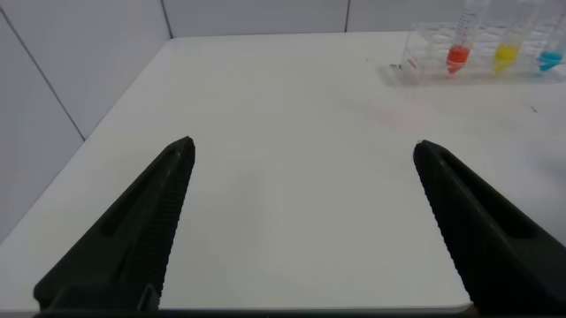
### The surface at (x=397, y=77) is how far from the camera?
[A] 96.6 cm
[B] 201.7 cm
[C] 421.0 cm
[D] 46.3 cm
D

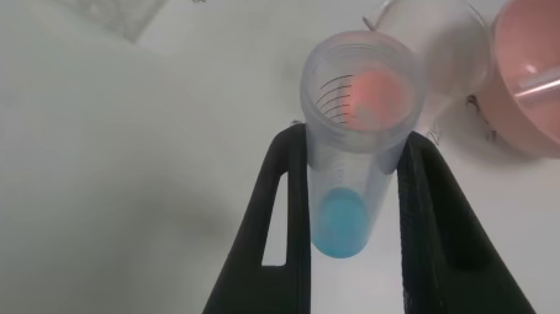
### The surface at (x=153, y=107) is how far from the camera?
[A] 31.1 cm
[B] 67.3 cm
A

